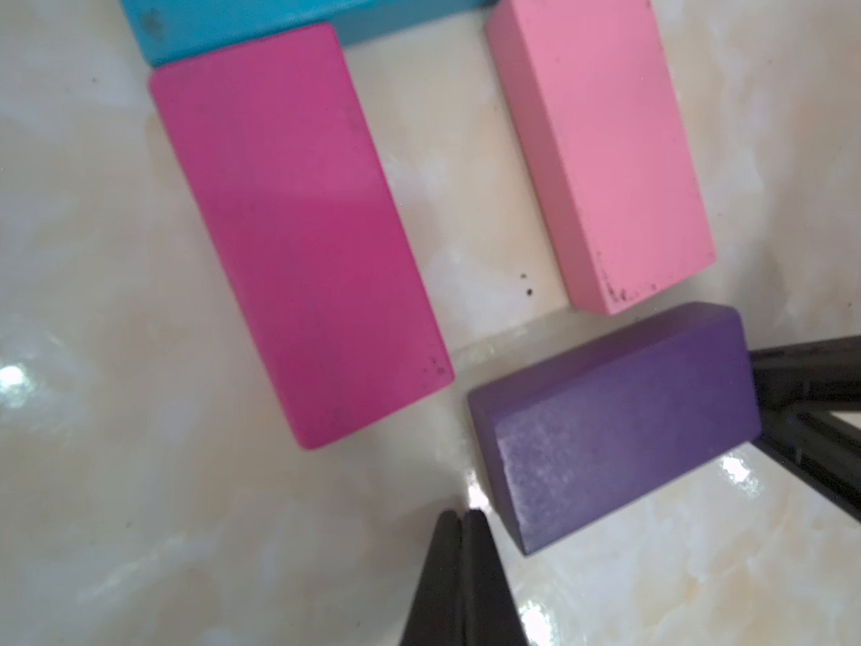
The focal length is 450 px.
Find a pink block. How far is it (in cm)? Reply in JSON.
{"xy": [575, 46], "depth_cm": 8.3}
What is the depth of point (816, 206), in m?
0.12
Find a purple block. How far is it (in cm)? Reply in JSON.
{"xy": [602, 422], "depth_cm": 8.7}
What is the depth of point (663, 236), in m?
0.09
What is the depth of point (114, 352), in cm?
7.9
